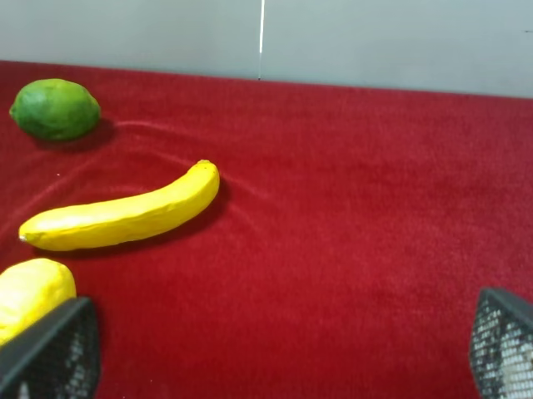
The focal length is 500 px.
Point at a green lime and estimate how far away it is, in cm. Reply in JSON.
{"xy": [54, 109], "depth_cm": 51.8}
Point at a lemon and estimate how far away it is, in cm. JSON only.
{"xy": [29, 294], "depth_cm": 35.6}
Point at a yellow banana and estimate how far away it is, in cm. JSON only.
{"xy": [126, 214], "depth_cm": 44.2}
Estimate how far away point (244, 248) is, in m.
0.47
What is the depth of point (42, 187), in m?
0.51
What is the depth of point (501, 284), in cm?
45.3
